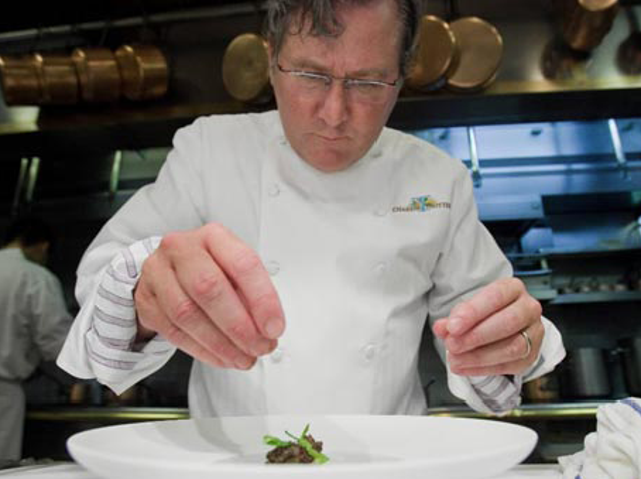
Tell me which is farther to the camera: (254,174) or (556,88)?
(556,88)

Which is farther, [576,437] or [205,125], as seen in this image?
[576,437]

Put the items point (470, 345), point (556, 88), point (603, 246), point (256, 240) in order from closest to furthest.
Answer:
point (470, 345) → point (256, 240) → point (556, 88) → point (603, 246)

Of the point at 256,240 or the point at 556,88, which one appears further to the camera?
the point at 556,88

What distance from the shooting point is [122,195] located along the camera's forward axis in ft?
11.2

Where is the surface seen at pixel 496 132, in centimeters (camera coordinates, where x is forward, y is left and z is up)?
(299, -102, 62)

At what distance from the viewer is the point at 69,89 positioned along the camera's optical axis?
101 inches

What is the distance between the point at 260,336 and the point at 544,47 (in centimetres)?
243

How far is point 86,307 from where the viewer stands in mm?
783

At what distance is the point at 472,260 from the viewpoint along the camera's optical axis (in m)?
1.18

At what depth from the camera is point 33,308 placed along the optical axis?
9.40 feet

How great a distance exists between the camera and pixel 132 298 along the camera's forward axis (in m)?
0.69

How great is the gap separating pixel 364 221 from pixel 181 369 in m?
2.45

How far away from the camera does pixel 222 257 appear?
1.68 feet

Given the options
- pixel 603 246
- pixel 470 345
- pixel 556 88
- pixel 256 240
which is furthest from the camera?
pixel 603 246

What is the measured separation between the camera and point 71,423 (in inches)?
107

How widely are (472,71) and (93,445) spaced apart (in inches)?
90.3

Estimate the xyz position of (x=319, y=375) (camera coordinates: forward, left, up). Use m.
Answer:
(1.03, 0.00, -0.27)

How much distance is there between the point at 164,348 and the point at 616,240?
3.36 meters

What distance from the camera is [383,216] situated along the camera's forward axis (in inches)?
46.1

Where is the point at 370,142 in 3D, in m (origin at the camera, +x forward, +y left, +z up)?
(1.10, -0.11, 0.21)

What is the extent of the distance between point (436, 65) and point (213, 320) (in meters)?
2.01

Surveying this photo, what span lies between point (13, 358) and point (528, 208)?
2.94 m
